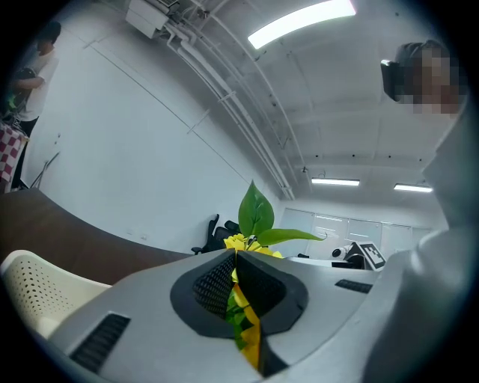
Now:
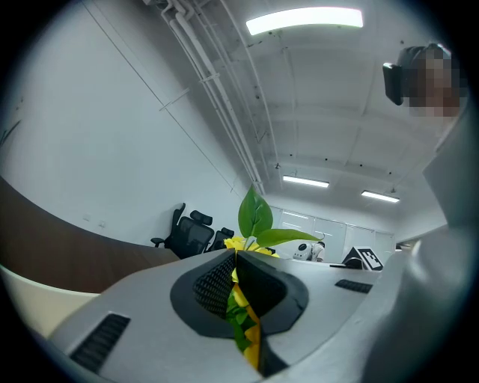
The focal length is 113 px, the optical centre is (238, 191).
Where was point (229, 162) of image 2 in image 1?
[256, 172]
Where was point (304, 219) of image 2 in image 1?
[338, 222]
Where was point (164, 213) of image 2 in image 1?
[200, 224]
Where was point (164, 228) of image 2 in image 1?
[201, 238]
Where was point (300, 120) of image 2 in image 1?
[320, 120]
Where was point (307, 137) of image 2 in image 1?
[330, 135]
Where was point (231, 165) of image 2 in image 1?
[258, 174]
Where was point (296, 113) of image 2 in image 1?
[315, 113]
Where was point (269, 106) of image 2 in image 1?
[287, 111]
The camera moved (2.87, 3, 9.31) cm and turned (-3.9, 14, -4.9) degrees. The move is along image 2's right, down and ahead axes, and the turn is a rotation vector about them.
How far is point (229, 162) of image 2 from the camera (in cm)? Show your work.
Same point in image 1: (256, 172)
Lens distortion: small
Corrected for the turn = (256, 172) rotated by (3.9, -14, 4.9) degrees = (230, 165)
Disparity in y = 165 - 162 = 3 px, too small to triangulate
Depth by eye: about 280.0 cm
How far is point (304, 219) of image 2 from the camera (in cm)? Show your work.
Same point in image 1: (338, 222)
Lens distortion: too large to triangulate
Depth by eye: about 323.3 cm
